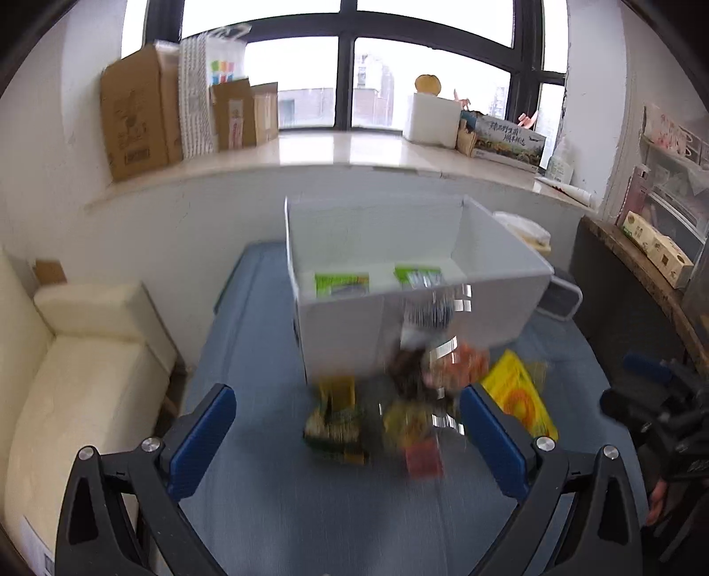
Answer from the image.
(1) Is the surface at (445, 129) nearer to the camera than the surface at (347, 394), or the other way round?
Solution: the surface at (347, 394)
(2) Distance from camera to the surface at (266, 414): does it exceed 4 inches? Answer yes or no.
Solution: Yes.
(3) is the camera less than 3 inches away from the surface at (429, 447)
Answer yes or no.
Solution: No.
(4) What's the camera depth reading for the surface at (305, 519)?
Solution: Close to 6.9 inches.
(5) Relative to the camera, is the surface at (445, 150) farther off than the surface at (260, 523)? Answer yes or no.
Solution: Yes.
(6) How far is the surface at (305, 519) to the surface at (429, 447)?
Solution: Straight line: 4.8 inches.
